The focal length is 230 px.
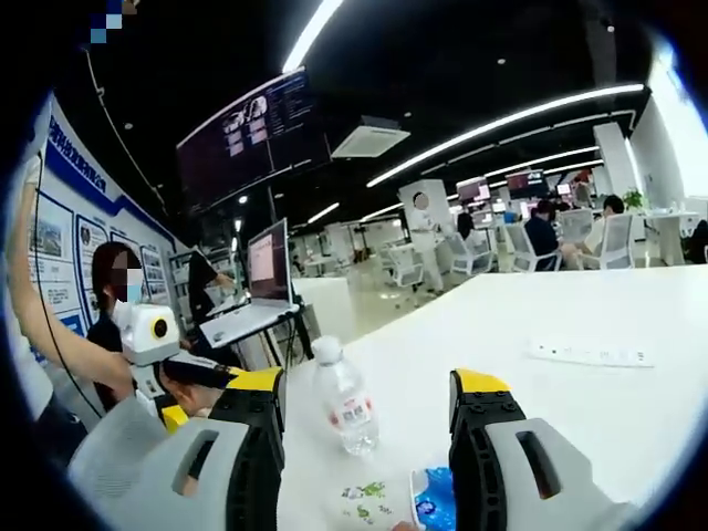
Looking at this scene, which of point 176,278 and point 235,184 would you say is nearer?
point 235,184

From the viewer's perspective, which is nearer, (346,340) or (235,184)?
(235,184)

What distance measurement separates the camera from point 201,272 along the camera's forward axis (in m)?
1.757

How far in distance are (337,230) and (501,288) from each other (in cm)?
472.6

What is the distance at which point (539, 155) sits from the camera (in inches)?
156.86

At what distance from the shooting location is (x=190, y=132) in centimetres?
58.2

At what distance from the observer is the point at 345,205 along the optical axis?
5.212m

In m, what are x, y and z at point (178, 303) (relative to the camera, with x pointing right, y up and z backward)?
(-3.633, -0.663, -3.469)

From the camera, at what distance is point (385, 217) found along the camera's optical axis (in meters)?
5.277

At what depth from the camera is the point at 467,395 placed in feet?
0.255

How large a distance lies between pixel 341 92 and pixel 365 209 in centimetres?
323.5

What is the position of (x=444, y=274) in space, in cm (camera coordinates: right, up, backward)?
(129.0, -8.2, -362.6)

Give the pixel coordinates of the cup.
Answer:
[376, 500]

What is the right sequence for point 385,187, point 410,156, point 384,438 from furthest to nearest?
point 385,187 → point 410,156 → point 384,438

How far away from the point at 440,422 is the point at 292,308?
458 millimetres

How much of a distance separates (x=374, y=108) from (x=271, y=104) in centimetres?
266.3

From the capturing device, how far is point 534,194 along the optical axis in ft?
7.892

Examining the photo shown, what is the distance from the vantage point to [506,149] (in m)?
4.275

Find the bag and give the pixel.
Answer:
(434, 500)
